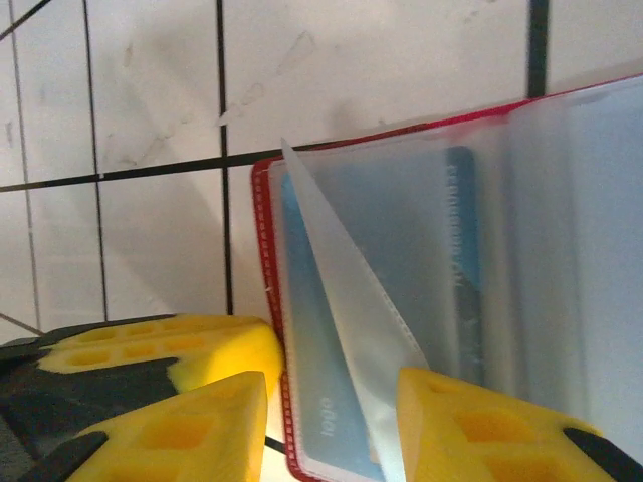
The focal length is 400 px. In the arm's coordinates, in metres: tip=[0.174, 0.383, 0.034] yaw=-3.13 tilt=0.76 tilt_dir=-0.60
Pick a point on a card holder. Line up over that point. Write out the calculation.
Card holder: pixel (263, 231)
Spot straight below the gripper: (349, 380)
Error right in the picture ≈ -0.034 m
Error up in the picture ≈ 0.037 m
Picture right, in the arm's axes = (cos(yaw), sin(yaw)) = (cos(-3.13), sin(-3.13)) = (-1.000, -0.012)
Picture up, in the arm's axes = (-sin(yaw), cos(yaw)) = (0.012, -1.000)
Move = error right × picture right + error up × picture up = -0.034 × (-1.000, -0.012) + 0.037 × (0.012, -1.000) = (0.034, -0.037) m
New position = tip + move = (0.174, 0.383) + (0.034, -0.037) = (0.208, 0.346) m
Distance to move = √(0.034² + (-0.037)²) = 0.050 m
Lined up to begin with (within 0.02 m)? 0.050 ≥ 0.02, so no
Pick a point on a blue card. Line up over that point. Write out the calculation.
Blue card: pixel (319, 397)
Spot straight below the gripper: (349, 380)
Error right in the picture ≈ -0.012 m
Error up in the picture ≈ -0.009 m
Picture right, in the arm's axes = (cos(yaw), sin(yaw)) = (cos(-3.13), sin(-3.13)) = (-1.000, -0.012)
Picture up, in the arm's axes = (-sin(yaw), cos(yaw)) = (0.012, -1.000)
Move = error right × picture right + error up × picture up = -0.012 × (-1.000, -0.012) + (-0.009) × (0.012, -1.000) = (0.012, 0.009) m
New position = tip + move = (0.174, 0.383) + (0.012, 0.009) = (0.186, 0.392) m
Distance to move = √(0.012² + 0.009²) = 0.015 m
Lined up to begin with (within 0.02 m)? 0.015 < 0.02, so yes
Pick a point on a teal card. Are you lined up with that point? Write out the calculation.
Teal card: pixel (462, 241)
Spot straight below the gripper: (349, 380)
Error right in the picture ≈ 0.027 m
Error up in the picture ≈ 0.036 m
Picture right, in the arm's axes = (cos(yaw), sin(yaw)) = (cos(-3.13), sin(-3.13)) = (-1.000, -0.012)
Picture up, in the arm's axes = (-sin(yaw), cos(yaw)) = (0.012, -1.000)
Move = error right × picture right + error up × picture up = 0.027 × (-1.000, -0.012) + 0.036 × (0.012, -1.000) = (-0.027, -0.036) m
New position = tip + move = (0.174, 0.383) + (-0.027, -0.036) = (0.147, 0.347) m
Distance to move = √((-0.027)² + (-0.036)²) = 0.045 m
Lined up (within 0.02 m)? 0.045 ≥ 0.02, so no
